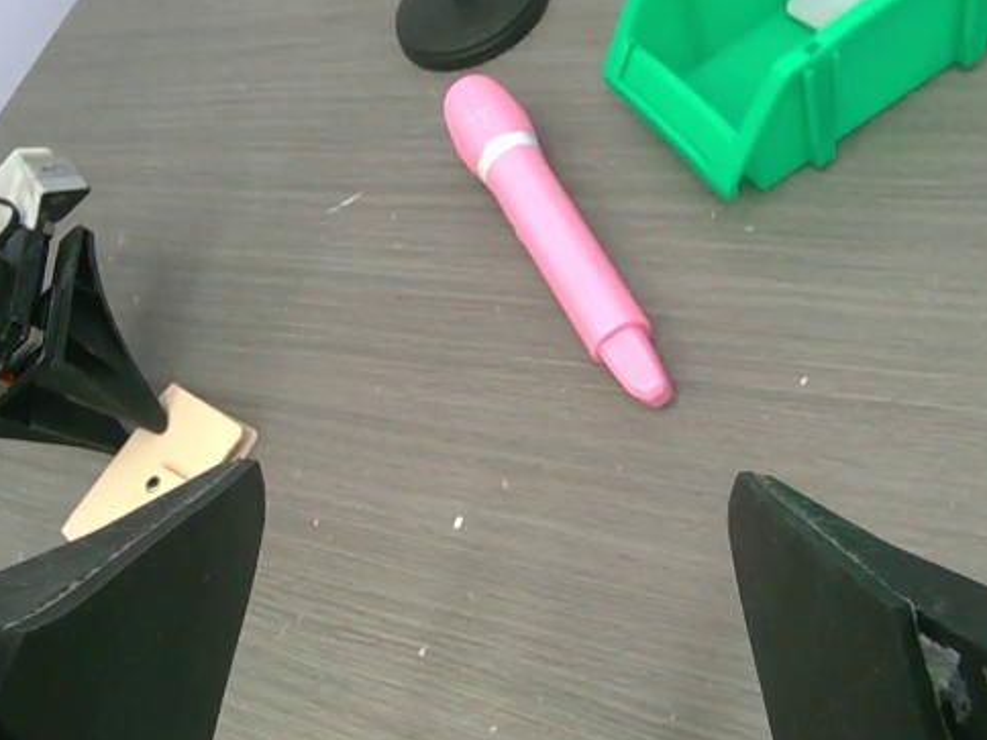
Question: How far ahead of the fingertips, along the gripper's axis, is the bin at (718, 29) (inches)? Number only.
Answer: 15.1

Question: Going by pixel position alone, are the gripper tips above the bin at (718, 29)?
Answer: no

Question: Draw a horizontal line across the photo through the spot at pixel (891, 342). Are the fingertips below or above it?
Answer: below

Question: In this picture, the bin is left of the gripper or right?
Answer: right

